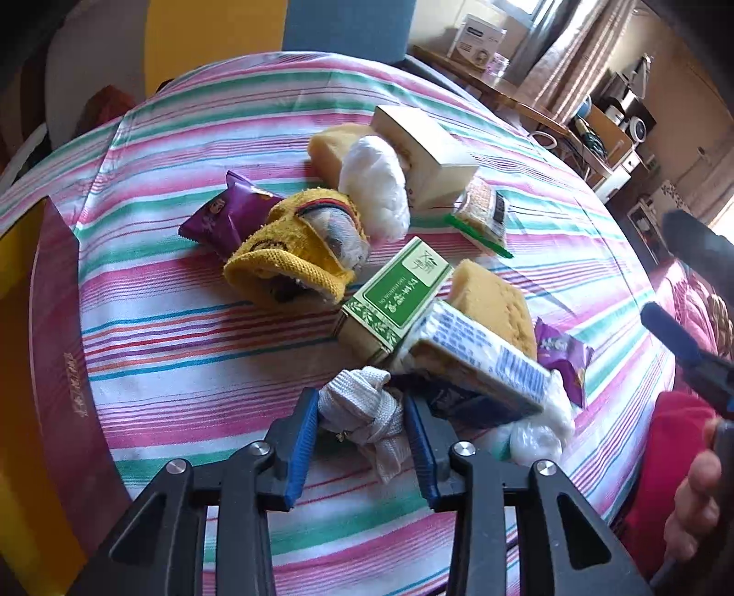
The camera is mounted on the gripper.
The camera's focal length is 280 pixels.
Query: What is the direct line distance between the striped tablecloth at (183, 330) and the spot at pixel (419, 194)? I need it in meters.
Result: 0.194 m
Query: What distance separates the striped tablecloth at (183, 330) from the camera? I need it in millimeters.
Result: 131 mm
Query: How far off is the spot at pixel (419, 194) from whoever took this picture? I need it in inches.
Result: 8.2 in
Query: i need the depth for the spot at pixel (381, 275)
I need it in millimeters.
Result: 142 mm
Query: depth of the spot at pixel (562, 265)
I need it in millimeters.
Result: 251 mm
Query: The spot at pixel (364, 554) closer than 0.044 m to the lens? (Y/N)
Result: N
